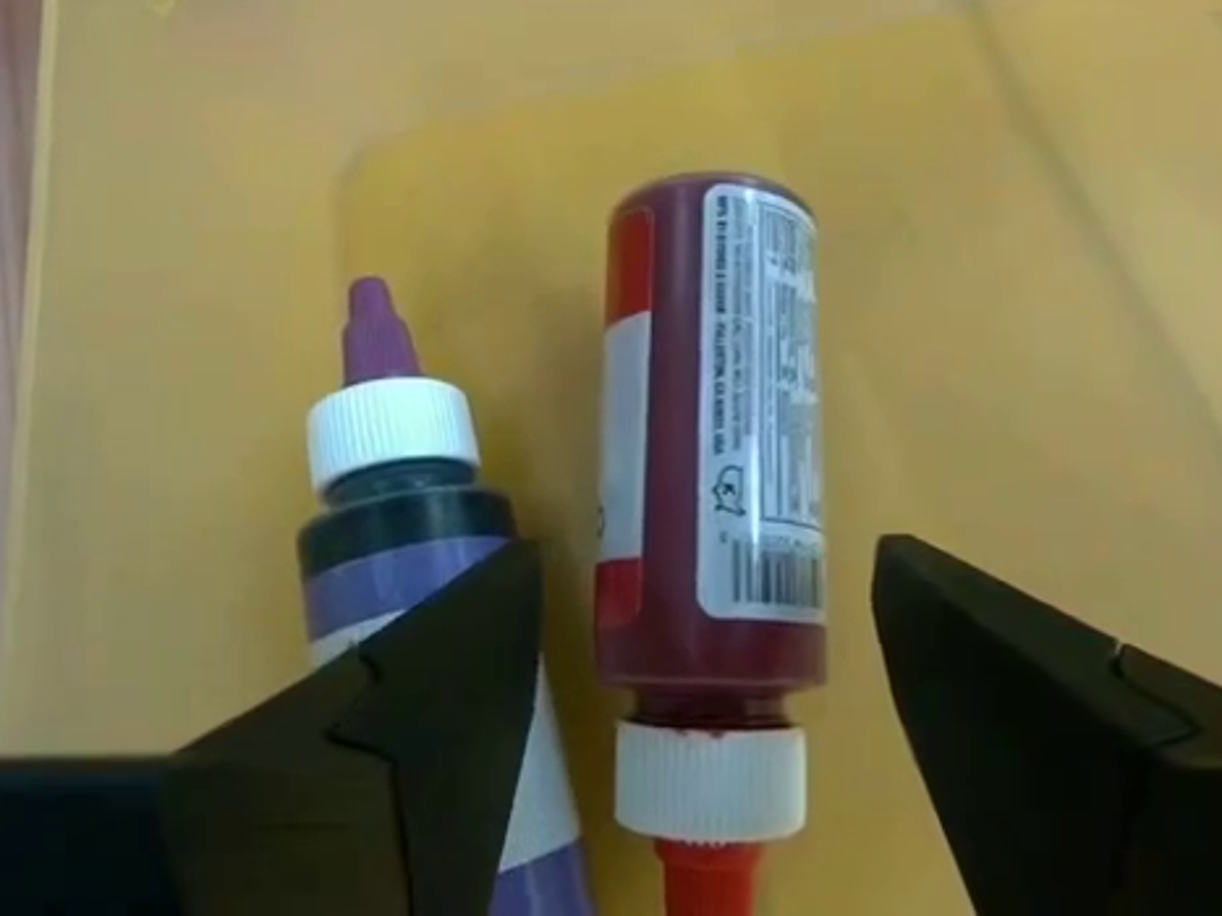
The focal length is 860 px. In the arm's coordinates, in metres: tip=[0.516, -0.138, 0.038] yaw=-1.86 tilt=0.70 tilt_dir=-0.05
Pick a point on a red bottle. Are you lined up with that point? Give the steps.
Red bottle: at (713, 488)
Spot straight below the gripper: (736, 596)
Offset right in the picture ≈ -0.003 m
Offset up in the picture ≈ 0.014 m
Picture right, in the arm's axes = (cos(yaw), sin(yaw)) = (cos(-1.86), sin(-1.86)) = (-0.285, -0.958)
Picture up, in the arm's axes = (-sin(yaw), cos(yaw)) = (0.958, -0.285)
Move = offset right * picture right + offset up * picture up = -0.003 * (-0.285, -0.958) + 0.014 * (0.958, -0.285) = (0.014, -0.001) m
Target = tip + move = (0.516, -0.138) + (0.014, -0.001) = (0.530, -0.139) m
Length of the move = sqrt(0.014^2 + (-0.001)^2) = 0.014 m
Lined up (within 0.02 m)? 0.014 < 0.02, so yes
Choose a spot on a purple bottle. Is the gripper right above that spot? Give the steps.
Purple bottle: at (406, 509)
Spot straight below the gripper: (736, 596)
Offset right in the picture ≈ -0.050 m
Offset up in the picture ≈ 0.014 m
Picture right, in the arm's axes = (cos(yaw), sin(yaw)) = (cos(-1.86), sin(-1.86)) = (-0.285, -0.958)
Picture up, in the arm's axes = (-sin(yaw), cos(yaw)) = (0.958, -0.285)
Move = offset right * picture right + offset up * picture up = -0.050 * (-0.285, -0.958) + 0.014 * (0.958, -0.285) = (0.028, 0.044) m
Target = tip + move = (0.516, -0.138) + (0.028, 0.044) = (0.544, -0.094) m
Length of the move = sqrt(0.028^2 + 0.044^2) = 0.052 m
Lined up (within 0.02 m)? 0.052 >= 0.02, so no
